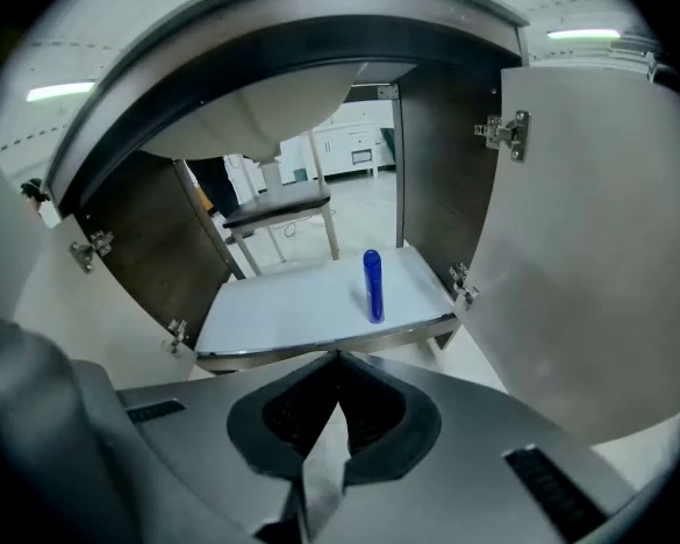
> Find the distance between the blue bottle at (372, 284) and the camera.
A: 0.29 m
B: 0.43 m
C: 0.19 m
A
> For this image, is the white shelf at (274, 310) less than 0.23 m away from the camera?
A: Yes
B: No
B
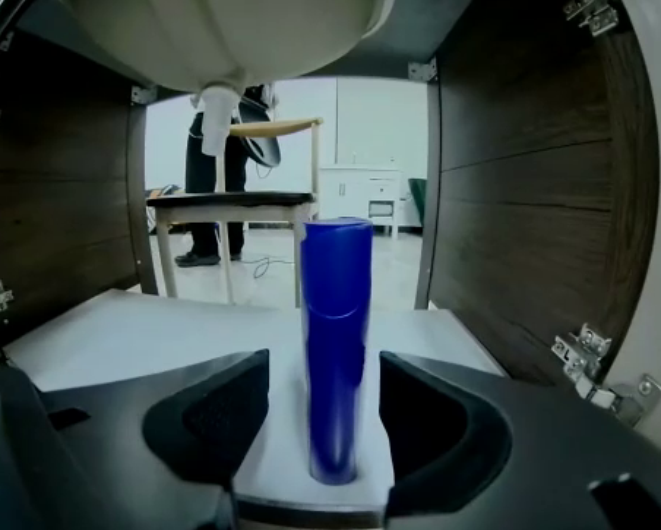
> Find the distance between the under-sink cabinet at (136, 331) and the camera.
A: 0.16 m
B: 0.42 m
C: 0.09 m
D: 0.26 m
D
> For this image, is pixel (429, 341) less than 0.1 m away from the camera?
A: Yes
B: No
B
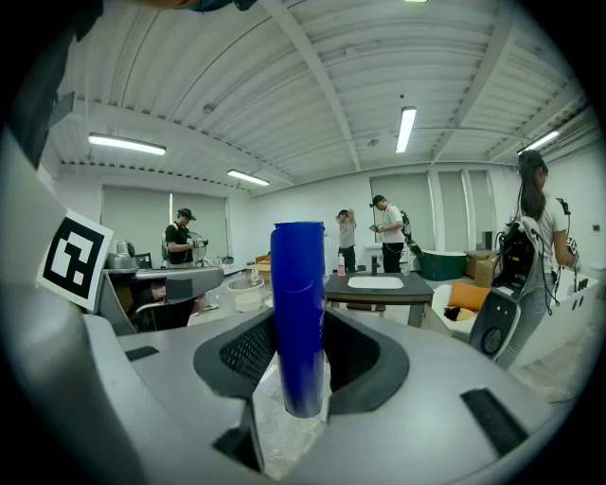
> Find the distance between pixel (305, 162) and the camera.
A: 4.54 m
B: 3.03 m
B
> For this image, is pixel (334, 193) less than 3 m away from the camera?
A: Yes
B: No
B
